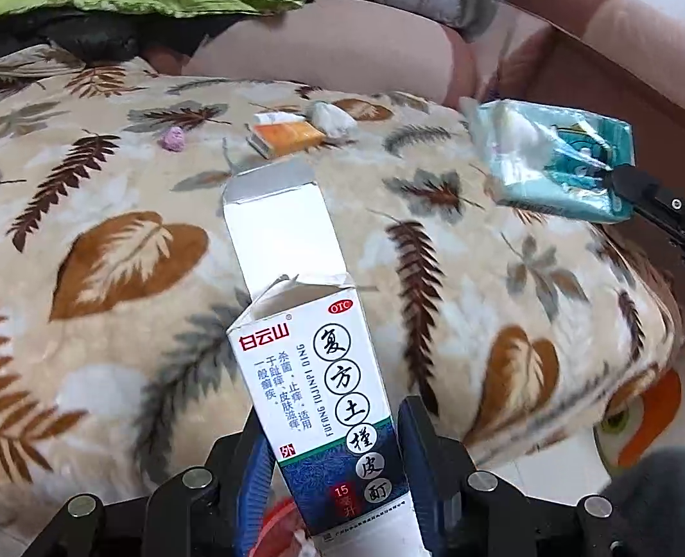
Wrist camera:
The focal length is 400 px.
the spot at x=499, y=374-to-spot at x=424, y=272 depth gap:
0.053 m
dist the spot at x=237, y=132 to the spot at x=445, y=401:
0.429 m
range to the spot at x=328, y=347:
0.098 m
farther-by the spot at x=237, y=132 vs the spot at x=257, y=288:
0.384 m
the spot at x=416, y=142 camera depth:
0.660 m
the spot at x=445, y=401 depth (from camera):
0.310 m
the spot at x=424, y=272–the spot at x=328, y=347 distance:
0.313 m
